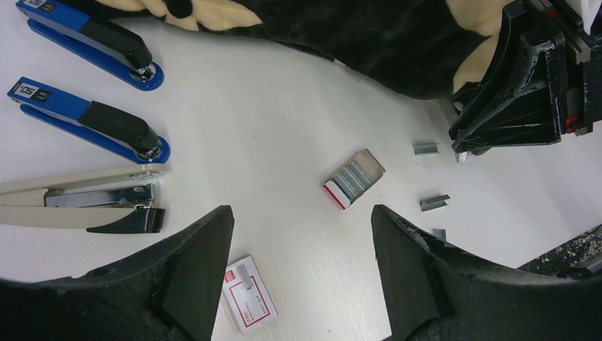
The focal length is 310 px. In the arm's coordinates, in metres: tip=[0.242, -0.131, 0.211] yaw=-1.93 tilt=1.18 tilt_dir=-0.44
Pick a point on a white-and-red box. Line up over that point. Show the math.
White-and-red box: pixel (245, 293)
Going straight down, the gripper lands at: (268, 239)
Offset right in the image: about -0.022 m
Offset up in the image: about -0.054 m
Image right, in the arm's axes = (cos(yaw), sin(yaw)) = (cos(-1.93), sin(-1.93)) = (-0.352, -0.936)
Image up, in the arm's axes = (-sin(yaw), cos(yaw)) = (0.936, -0.352)
Move = offset right * image right + offset up * image up = -0.022 * (-0.352, -0.936) + (-0.054) * (0.936, -0.352) = (-0.043, 0.040) m
Target = tip + move = (0.242, -0.131) + (-0.043, 0.040) = (0.199, -0.091) m
Distance to move = sqrt((-0.043)^2 + 0.040^2) = 0.059 m
Lined up before the move (within 0.02 m)? 0.059 >= 0.02, so no
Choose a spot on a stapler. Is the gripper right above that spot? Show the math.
Stapler: pixel (93, 37)
Going straight down, the gripper lands at: (268, 239)
Offset right in the image: about -0.185 m
Offset up in the image: about 0.190 m
Image right, in the arm's axes = (cos(yaw), sin(yaw)) = (cos(-1.93), sin(-1.93)) = (-0.352, -0.936)
Image up, in the arm's axes = (-sin(yaw), cos(yaw)) = (0.936, -0.352)
Move = offset right * image right + offset up * image up = -0.185 * (-0.352, -0.936) + 0.190 * (0.936, -0.352) = (0.243, 0.106) m
Target = tip + move = (0.242, -0.131) + (0.243, 0.106) = (0.485, -0.025) m
Distance to move = sqrt(0.243^2 + 0.106^2) = 0.265 m
Lined up (within 0.02 m)? 0.265 >= 0.02, so no
